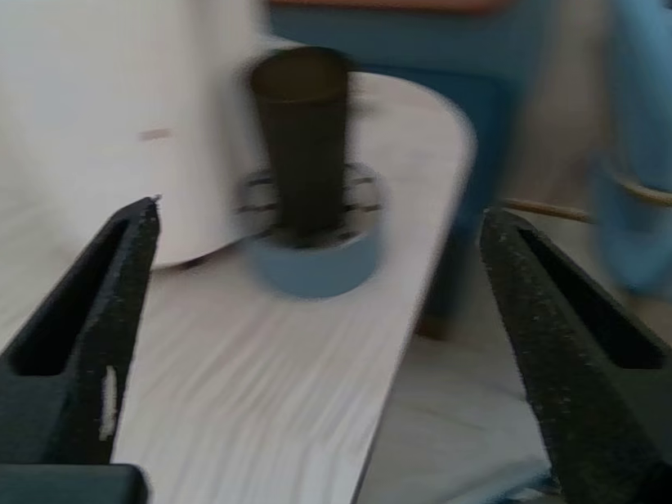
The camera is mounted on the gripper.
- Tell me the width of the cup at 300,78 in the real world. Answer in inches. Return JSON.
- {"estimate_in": 2.2}
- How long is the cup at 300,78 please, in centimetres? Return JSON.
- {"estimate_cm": 13.7}
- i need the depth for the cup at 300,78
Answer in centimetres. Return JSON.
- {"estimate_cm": 37.5}
